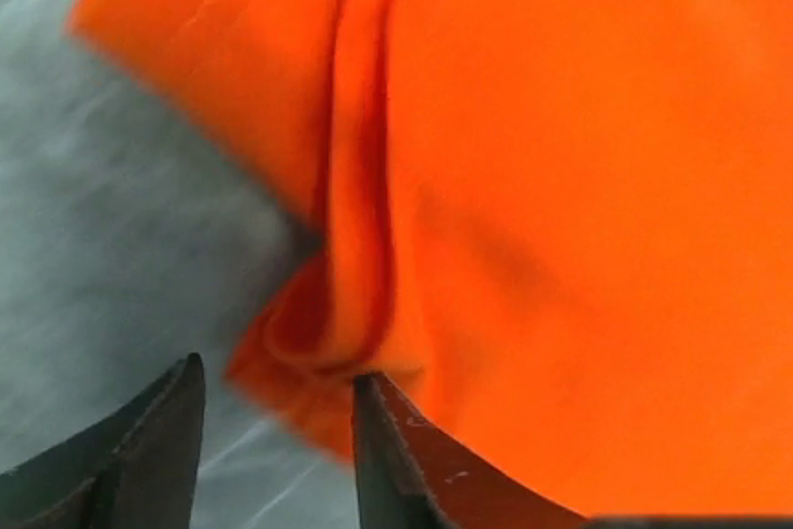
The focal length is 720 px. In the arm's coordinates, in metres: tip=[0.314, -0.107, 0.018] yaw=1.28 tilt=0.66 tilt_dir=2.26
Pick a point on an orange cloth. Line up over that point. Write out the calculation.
Orange cloth: at (566, 89)
Spot straight below the gripper: (264, 363)
Error right in the image ≈ 0.069 m
Error up in the image ≈ 0.057 m
Image right, in the arm's axes = (cos(yaw), sin(yaw)) = (cos(1.28), sin(1.28)) = (0.287, 0.958)
Image up, in the arm's axes = (-sin(yaw), cos(yaw)) = (-0.958, 0.287)
Move = error right * image right + error up * image up = 0.069 * (0.287, 0.958) + 0.057 * (-0.958, 0.287) = (-0.035, 0.082) m
Target = tip + move = (0.314, -0.107) + (-0.035, 0.082) = (0.279, -0.025) m
Distance to move = sqrt((-0.035)^2 + 0.082^2) = 0.089 m
Lined up to begin with (within 0.02 m)? 0.089 >= 0.02, so no
